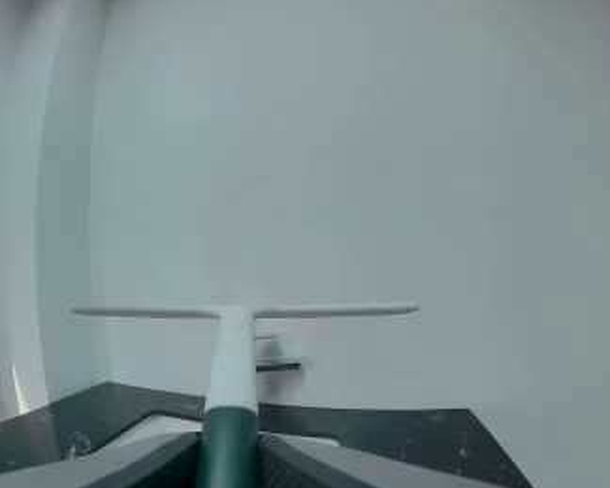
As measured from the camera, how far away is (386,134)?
599 mm

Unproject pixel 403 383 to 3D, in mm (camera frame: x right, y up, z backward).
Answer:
(215, -280, -548)

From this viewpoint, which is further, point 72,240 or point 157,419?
point 72,240

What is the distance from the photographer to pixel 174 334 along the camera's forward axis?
0.62 meters

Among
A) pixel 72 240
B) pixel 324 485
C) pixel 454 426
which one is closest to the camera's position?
pixel 324 485

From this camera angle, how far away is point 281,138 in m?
0.63

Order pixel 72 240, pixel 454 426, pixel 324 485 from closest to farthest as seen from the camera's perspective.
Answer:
pixel 324 485
pixel 454 426
pixel 72 240

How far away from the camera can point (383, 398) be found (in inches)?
21.58

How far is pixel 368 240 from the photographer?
585mm

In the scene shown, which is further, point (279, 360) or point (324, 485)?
point (279, 360)

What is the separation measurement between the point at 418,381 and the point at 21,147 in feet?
3.77

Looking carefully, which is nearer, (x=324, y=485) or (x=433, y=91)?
(x=324, y=485)

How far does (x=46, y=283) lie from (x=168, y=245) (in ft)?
1.12

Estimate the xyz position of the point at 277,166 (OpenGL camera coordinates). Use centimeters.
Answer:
(-5.6, 16.9, -62.1)

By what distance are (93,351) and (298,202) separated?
27.48 inches

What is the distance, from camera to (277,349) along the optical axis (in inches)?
22.96

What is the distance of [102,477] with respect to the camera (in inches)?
1.85

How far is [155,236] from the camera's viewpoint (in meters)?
0.64

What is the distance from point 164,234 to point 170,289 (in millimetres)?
136

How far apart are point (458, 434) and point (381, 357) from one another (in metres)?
0.21

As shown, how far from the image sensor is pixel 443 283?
558 millimetres

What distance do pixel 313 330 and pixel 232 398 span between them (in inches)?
19.53

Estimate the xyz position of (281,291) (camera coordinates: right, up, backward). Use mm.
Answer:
(-48, -99, -595)
